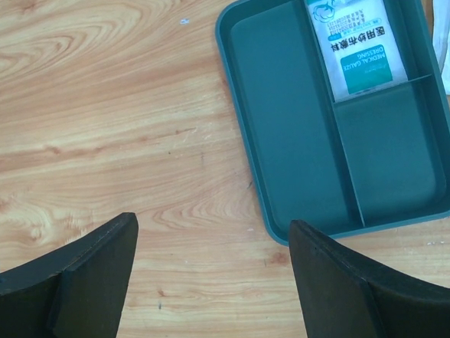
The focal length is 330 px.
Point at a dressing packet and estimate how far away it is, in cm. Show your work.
Position in the image: (361, 56)
Edge pixels: (321, 49), (390, 28)
Span in pixels = √((390 - 321)² + (49 - 28)²) = 72 px
Real span ≈ 5.7 cm
Depth = focal length × real span / span in pixels = 330 × 5.7 / 72 = 26.1 cm
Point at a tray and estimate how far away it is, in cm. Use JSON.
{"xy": [357, 165], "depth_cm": 28.8}
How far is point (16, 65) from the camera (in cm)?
37.7
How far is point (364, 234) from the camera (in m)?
0.29
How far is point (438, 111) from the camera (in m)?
0.26
